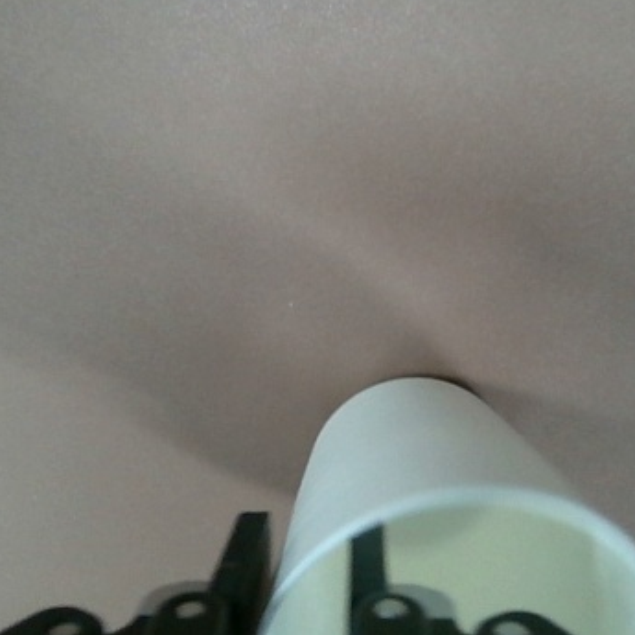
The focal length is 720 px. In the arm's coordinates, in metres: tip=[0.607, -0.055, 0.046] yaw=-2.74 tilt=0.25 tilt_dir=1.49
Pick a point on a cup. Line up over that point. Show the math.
Cup: pixel (486, 529)
Where the gripper would land: (307, 581)
Error right in the image ≈ 0.044 m
Error up in the image ≈ -0.016 m (measured parallel to the ground, though from here the point appears above the landing spot)
Image right, in the arm's axes = (cos(yaw), sin(yaw)) = (cos(-2.74), sin(-2.74)) = (-0.920, -0.391)
Image up, in the arm's axes = (-sin(yaw), cos(yaw)) = (0.391, -0.920)
Move = error right × image right + error up × image up = 0.044 × (-0.920, -0.391) + (-0.016) × (0.391, -0.920) = (-0.047, -0.002) m
Goal = tip + move = (0.607, -0.055) + (-0.047, -0.002) = (0.560, -0.057) m
Length of the move = √((-0.047)² + (-0.002)²) = 0.047 m
Already lined up (within 0.02 m)? 0.047 ≥ 0.02, so no
